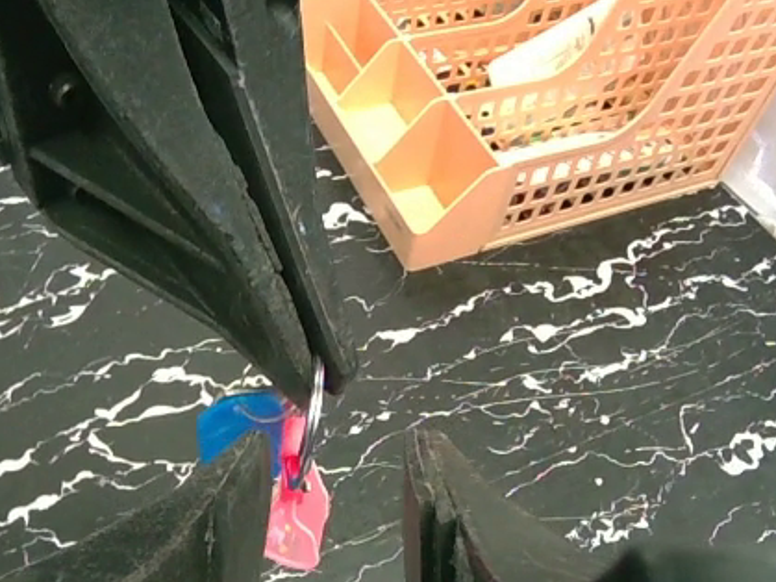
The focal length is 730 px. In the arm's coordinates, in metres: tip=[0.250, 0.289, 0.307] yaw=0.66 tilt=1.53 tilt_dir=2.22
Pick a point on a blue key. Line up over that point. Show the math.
Blue key: at (236, 416)
Going straight down, the gripper lands at: (327, 519)
Gap right in the picture: about -0.022 m
Gap up in the picture: about 0.013 m
Picture right, in the arm's axes = (cos(yaw), sin(yaw)) = (cos(0.66), sin(0.66)) = (0.790, 0.613)
Picture up, in the arm's axes = (-sin(yaw), cos(yaw)) = (-0.613, 0.790)
Move = gap right * picture right + gap up * picture up = -0.022 * (0.790, 0.613) + 0.013 * (-0.613, 0.790) = (-0.025, -0.003) m
Goal = tip + move = (0.250, 0.289) + (-0.025, -0.003) = (0.225, 0.286) m
Length of the move = sqrt((-0.025)^2 + (-0.003)^2) = 0.025 m
Lined up to begin with (within 0.02 m)? 0.025 >= 0.02, so no
